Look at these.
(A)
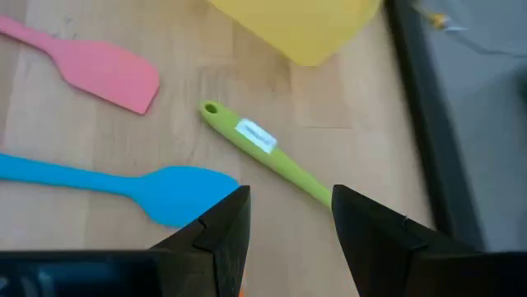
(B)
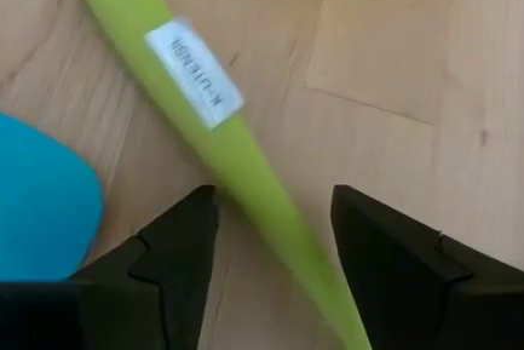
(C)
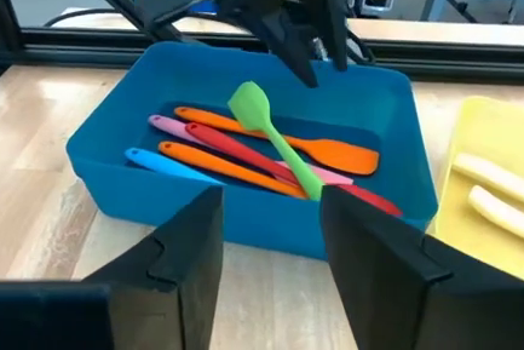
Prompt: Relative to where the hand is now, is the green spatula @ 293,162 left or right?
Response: right

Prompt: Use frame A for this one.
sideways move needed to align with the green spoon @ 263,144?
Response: left by 12 millimeters

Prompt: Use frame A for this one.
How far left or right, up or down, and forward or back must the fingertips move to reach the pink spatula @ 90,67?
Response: left by 127 millimeters, up by 45 millimeters and forward by 88 millimeters

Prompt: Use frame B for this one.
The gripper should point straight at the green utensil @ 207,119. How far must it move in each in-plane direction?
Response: left by 17 millimeters and up by 27 millimeters

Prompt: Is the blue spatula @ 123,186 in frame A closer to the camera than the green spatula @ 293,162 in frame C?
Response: yes

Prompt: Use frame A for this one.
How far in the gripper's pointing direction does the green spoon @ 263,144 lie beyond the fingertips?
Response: approx. 73 millimeters

